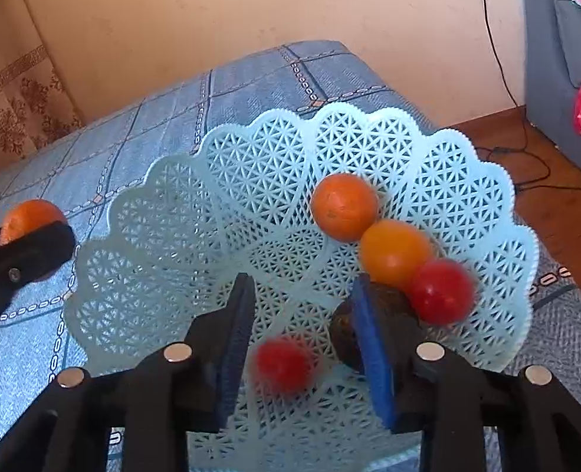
<question>Please estimate how far point [15, 379] lies from point [427, 382]. Give it in cm. Digits only.</question>
<answer>29.5</answer>
<question>Please estimate how far point [389, 144] lies from point [563, 307]. Give it in cm. Digits only.</question>
<answer>13.9</answer>
<question>Please estimate how far point [401, 200] lies from point [118, 51]. Give it in cm. Digits only.</question>
<answer>114.4</answer>
<question>Can you see whether point [15, 379] or point [118, 51] is farther from the camera?</question>
<answer>point [118, 51]</answer>
<question>How far back from the lens is point [236, 336]? Give it in cm. Digits only.</question>
<answer>9.3</answer>
<question>Depth ordering question: point [563, 307] in front of point [427, 382] relative to the camera? Return a boolean.</question>
<answer>false</answer>
